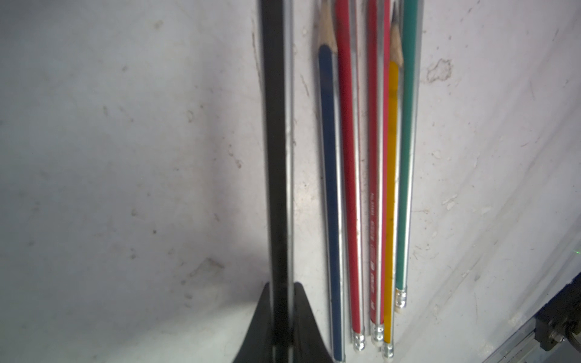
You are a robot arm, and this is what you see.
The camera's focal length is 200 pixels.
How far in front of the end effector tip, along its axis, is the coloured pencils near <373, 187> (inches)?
roughly 0.8 in
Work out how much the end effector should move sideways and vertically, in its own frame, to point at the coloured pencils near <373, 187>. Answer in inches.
right: 1.6 in; up: 1.6 in
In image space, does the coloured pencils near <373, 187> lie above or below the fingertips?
above
